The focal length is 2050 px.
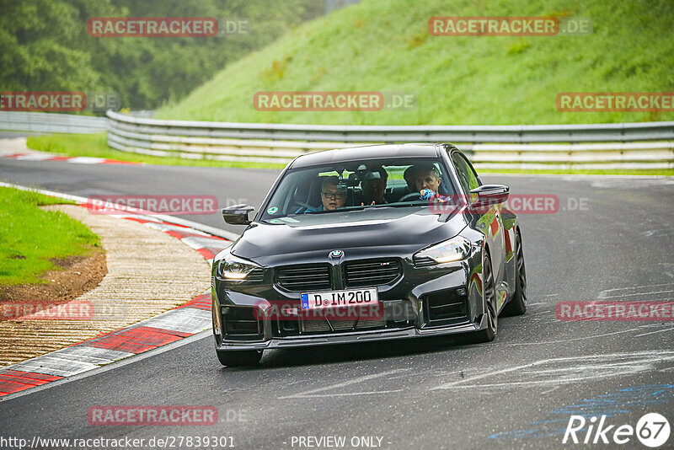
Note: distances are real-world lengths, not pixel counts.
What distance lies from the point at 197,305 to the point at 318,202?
3849mm

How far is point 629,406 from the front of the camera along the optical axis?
37.0 ft

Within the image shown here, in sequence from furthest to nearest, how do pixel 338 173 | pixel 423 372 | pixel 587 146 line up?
1. pixel 587 146
2. pixel 338 173
3. pixel 423 372

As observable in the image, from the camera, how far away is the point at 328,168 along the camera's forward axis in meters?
17.5

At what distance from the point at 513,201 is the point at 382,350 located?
67.5ft

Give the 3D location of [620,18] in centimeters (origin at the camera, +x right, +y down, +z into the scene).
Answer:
(1024, -747, 7412)

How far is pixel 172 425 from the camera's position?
40.1 ft

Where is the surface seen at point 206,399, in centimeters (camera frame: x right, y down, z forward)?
(-85, 114, 1341)

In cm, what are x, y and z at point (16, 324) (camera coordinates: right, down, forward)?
(-302, 94, 1930)

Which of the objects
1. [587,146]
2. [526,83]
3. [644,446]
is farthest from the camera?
[526,83]

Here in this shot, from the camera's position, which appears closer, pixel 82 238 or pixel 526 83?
pixel 82 238

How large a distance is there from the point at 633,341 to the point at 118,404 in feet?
12.7

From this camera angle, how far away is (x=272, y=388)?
45.1 ft

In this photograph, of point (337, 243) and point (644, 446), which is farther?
point (337, 243)

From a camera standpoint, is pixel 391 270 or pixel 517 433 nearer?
pixel 517 433

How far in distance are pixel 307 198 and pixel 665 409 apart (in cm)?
664

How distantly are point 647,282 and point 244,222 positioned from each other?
193 inches

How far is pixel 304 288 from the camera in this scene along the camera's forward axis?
14.5 metres

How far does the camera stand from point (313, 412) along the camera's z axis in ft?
39.8

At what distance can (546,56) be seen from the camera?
72125 mm

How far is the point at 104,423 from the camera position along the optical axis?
497 inches

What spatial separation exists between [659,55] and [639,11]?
820cm

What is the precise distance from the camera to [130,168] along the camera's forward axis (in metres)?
52.9
